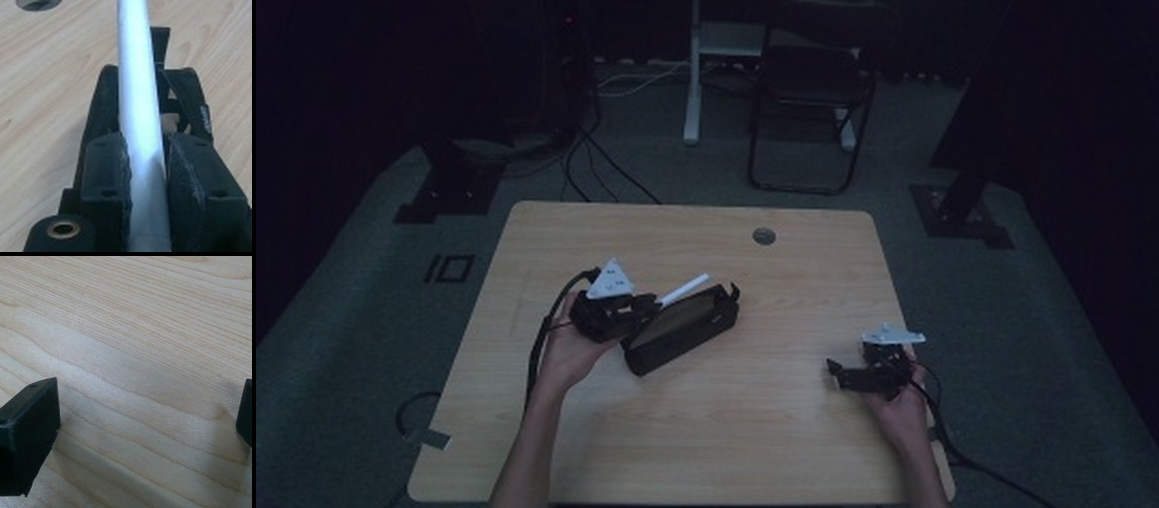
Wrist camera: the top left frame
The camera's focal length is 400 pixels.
Question: Tell me if the white tube near (x=136, y=54) is nearer to the camera than 9 inches.
Answer: Yep

Question: I'd like the distance from the camera to the spot at pixel (x=2, y=116).
Answer: 12.3 inches.

Question: How far off is the spot at pixel (x=134, y=121) from whoever took this picture?
Answer: Looks like 5.0 inches.

Question: Could you check which is nearer to the camera, the spot at pixel (x=209, y=17) or the spot at pixel (x=23, y=209)?
Answer: The spot at pixel (x=23, y=209) is nearer.

